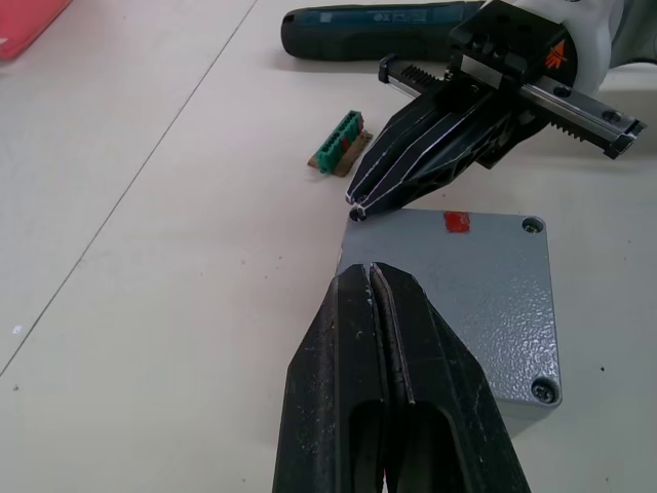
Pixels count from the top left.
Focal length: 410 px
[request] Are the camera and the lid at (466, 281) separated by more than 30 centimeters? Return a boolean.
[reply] false
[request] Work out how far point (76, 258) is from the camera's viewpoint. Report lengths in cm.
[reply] approximately 25.8 centimeters
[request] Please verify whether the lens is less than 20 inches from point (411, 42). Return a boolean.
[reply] true
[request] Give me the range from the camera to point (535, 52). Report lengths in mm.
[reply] approximately 146 millimeters
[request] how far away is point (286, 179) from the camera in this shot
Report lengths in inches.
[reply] approximately 10.3 inches
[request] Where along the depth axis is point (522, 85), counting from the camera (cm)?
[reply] approximately 15.0 centimeters
